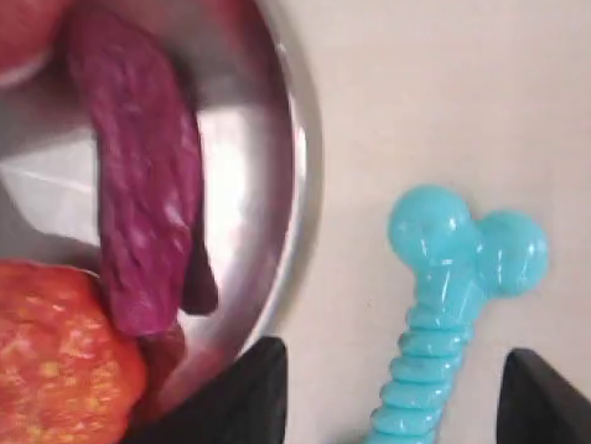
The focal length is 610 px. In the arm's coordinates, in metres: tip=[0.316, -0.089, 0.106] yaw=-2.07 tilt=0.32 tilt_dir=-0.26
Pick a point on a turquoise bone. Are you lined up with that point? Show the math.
Turquoise bone: pixel (423, 378)
Where the gripper would land: (403, 303)
Error right in the image ≈ 0.009 m
Error up in the image ≈ -0.025 m
Image right, in the arm's axes = (cos(yaw), sin(yaw)) = (cos(-2.07), sin(-2.07)) = (-0.479, -0.878)
Image up, in the arm's axes = (-sin(yaw), cos(yaw)) = (0.878, -0.479)
Move = error right × image right + error up × image up = 0.009 × (-0.479, -0.878) + (-0.025) × (0.878, -0.479) = (-0.026, 0.004) m
Goal = tip + move = (0.316, -0.089) + (-0.026, 0.004) = (0.290, -0.085) m
Length of the move = √((-0.026)² + 0.004²) = 0.026 m
Lined up (within 0.02 m)? 0.026 ≥ 0.02, so no
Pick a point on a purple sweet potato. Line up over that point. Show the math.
Purple sweet potato: pixel (136, 171)
Where the gripper would land: (403, 303)
Error right in the image ≈ -0.095 m
Error up in the image ≈ 0.049 m
Image right, in the arm's axes = (cos(yaw), sin(yaw)) = (cos(-2.07), sin(-2.07)) = (-0.479, -0.878)
Image up, in the arm's axes = (-sin(yaw), cos(yaw)) = (0.878, -0.479)
Move = error right × image right + error up × image up = -0.095 × (-0.479, -0.878) + 0.049 × (0.878, -0.479) = (0.089, 0.060) m
Goal = tip + move = (0.316, -0.089) + (0.089, 0.060) = (0.405, -0.029) m
Length of the move = √(0.089² + 0.060²) = 0.107 m
Lined up to begin with (within 0.02 m)? 0.107 ≥ 0.02, so no
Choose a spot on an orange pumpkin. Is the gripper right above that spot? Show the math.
Orange pumpkin: pixel (42, 378)
Where the gripper would land: (403, 303)
Error right in the image ≈ -0.117 m
Error up in the image ≈ -0.021 m
Image right, in the arm's axes = (cos(yaw), sin(yaw)) = (cos(-2.07), sin(-2.07)) = (-0.479, -0.878)
Image up, in the arm's axes = (-sin(yaw), cos(yaw)) = (0.878, -0.479)
Move = error right × image right + error up × image up = -0.117 × (-0.479, -0.878) + (-0.021) × (0.878, -0.479) = (0.038, 0.113) m
Goal = tip + move = (0.316, -0.089) + (0.038, 0.113) = (0.354, 0.024) m
Length of the move = √(0.038² + 0.113²) = 0.119 m
Lined up (within 0.02 m)? 0.119 ≥ 0.02, so no
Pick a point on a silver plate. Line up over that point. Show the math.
Silver plate: pixel (290, 146)
Where the gripper would land: (403, 303)
Error right in the image ≈ -0.047 m
Error up in the image ≈ 0.062 m
Image right, in the arm's axes = (cos(yaw), sin(yaw)) = (cos(-2.07), sin(-2.07)) = (-0.479, -0.878)
Image up, in the arm's axes = (-sin(yaw), cos(yaw)) = (0.878, -0.479)
Move = error right × image right + error up × image up = -0.047 × (-0.479, -0.878) + 0.062 × (0.878, -0.479) = (0.077, 0.012) m
Goal = tip + move = (0.316, -0.089) + (0.077, 0.012) = (0.393, -0.077) m
Length of the move = √(0.077² + 0.012²) = 0.078 m
Lined up to begin with (within 0.02 m)? 0.078 ≥ 0.02, so no
